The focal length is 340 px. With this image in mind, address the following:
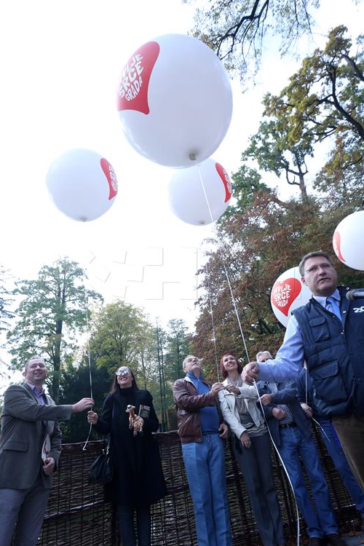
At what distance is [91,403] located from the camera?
2.62 metres

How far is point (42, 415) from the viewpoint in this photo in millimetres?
2393

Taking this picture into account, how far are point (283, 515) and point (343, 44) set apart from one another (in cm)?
945

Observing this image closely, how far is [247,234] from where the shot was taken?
11.5m

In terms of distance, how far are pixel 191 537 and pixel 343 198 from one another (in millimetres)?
10230

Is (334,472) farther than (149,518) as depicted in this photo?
Yes

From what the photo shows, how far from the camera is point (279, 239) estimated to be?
1019cm

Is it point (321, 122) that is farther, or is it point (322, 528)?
point (321, 122)

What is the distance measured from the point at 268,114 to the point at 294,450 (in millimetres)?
8357

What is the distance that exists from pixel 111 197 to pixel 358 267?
353 cm

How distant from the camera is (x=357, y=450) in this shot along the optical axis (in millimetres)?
1442

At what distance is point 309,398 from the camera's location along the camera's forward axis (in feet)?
10.4

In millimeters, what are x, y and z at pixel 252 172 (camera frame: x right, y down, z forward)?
(3321, -4735, 16317)

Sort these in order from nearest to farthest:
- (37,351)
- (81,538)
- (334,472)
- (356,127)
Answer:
(81,538), (334,472), (356,127), (37,351)

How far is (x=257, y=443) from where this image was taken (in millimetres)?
2787

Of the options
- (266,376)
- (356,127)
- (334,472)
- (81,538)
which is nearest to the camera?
(266,376)

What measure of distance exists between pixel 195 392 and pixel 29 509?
1422mm

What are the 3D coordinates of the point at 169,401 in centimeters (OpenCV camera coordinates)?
(-82, 825, 2202)

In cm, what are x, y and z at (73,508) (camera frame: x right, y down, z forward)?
(-79, 171, 248)

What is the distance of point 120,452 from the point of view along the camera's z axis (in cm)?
267

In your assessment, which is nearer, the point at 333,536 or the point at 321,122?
the point at 333,536

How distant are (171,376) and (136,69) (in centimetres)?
2140

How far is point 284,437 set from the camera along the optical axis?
298 cm
